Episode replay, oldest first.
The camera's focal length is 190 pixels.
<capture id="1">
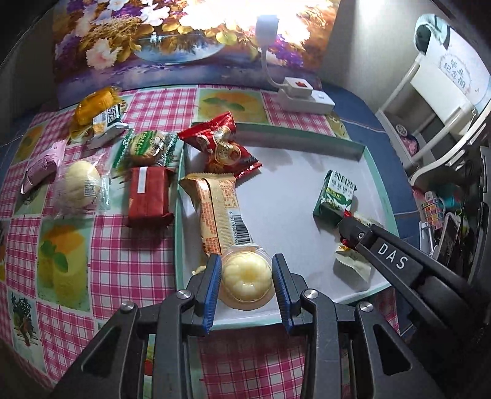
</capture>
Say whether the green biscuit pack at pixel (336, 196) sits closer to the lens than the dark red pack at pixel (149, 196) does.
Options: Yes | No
No
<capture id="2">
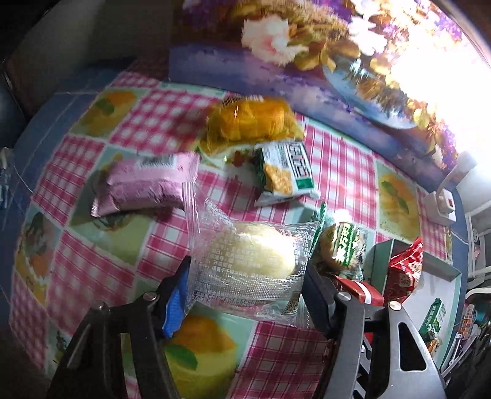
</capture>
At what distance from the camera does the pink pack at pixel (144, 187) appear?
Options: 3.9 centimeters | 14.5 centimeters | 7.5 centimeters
14.5 centimeters
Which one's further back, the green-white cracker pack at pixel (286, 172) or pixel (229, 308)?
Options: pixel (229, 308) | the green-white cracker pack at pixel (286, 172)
the green-white cracker pack at pixel (286, 172)
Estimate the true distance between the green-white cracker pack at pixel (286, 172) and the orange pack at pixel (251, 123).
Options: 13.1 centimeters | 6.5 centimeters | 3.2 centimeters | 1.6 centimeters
6.5 centimeters
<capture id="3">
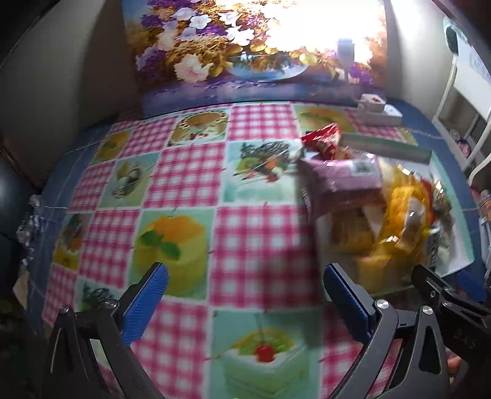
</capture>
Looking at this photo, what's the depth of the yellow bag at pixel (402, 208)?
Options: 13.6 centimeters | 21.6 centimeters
13.6 centimeters
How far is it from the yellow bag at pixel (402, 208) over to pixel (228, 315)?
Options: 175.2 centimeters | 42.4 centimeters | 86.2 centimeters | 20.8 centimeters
20.8 centimeters
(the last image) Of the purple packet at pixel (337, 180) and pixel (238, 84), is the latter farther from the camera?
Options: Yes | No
Yes
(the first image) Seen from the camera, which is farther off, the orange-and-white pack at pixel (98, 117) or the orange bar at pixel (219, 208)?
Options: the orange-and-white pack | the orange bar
the orange-and-white pack
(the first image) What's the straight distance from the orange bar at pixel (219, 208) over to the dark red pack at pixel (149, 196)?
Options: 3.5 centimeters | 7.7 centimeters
7.7 centimeters
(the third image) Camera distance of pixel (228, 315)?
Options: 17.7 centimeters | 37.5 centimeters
17.7 centimeters
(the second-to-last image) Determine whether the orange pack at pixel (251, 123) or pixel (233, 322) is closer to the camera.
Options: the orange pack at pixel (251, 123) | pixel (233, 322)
pixel (233, 322)
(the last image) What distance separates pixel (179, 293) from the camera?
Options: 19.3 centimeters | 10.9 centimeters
19.3 centimeters
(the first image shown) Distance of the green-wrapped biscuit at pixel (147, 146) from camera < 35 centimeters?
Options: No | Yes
Yes
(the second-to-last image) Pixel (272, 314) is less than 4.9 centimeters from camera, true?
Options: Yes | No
No
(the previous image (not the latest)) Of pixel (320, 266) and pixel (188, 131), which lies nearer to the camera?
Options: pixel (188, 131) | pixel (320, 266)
pixel (320, 266)
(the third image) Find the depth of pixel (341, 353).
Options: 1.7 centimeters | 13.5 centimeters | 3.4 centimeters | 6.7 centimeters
13.5 centimeters
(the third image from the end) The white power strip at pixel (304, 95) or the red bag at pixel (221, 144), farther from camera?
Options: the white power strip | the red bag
the white power strip
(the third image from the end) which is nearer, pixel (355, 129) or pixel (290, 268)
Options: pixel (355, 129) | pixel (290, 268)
pixel (290, 268)
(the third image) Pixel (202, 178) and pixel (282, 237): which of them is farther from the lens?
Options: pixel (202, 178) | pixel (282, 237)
pixel (202, 178)
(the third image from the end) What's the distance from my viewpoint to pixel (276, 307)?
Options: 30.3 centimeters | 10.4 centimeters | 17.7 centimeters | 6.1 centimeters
17.7 centimeters
